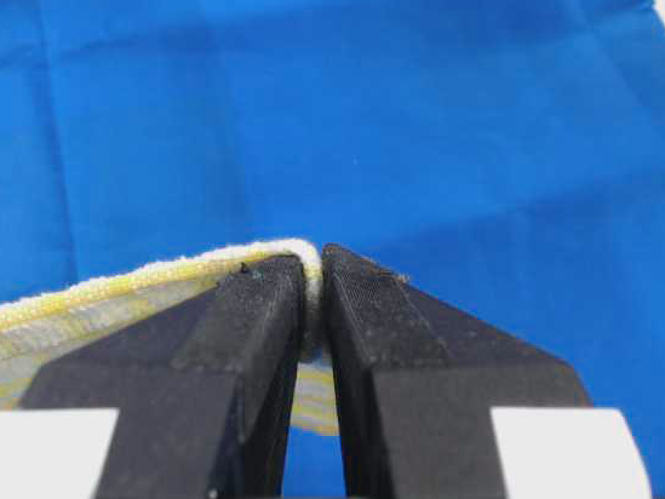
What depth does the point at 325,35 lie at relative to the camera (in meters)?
0.378

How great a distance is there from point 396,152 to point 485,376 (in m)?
0.263

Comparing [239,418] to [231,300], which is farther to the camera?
[231,300]

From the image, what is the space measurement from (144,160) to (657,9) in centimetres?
25.9

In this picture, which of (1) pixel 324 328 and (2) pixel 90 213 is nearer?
(1) pixel 324 328

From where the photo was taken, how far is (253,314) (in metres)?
0.112

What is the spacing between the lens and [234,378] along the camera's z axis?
0.290ft

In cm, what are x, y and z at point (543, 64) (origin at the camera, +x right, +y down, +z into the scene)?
(10.0, -8.8, 36.7)

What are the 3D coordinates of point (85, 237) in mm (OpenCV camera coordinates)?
(-108, -5, 333)

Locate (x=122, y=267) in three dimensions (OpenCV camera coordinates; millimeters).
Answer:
(-89, 8, 326)

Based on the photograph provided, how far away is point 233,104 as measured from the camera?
14.24 inches

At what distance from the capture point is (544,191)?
1.105ft

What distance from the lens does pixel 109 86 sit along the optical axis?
0.368 metres

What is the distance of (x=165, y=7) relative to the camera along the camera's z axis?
0.389 metres

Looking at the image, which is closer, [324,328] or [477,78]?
[324,328]

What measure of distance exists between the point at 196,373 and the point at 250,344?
0.011 m

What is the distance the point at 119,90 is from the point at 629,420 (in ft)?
0.876

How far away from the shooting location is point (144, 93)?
1.200 feet

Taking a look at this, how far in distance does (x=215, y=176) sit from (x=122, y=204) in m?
0.043

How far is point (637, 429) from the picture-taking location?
29.1 centimetres

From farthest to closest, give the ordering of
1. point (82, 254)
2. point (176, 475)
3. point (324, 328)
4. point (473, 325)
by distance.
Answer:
1. point (82, 254)
2. point (324, 328)
3. point (473, 325)
4. point (176, 475)

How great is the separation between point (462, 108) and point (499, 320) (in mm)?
104

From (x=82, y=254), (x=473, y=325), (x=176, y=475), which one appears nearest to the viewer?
(x=176, y=475)
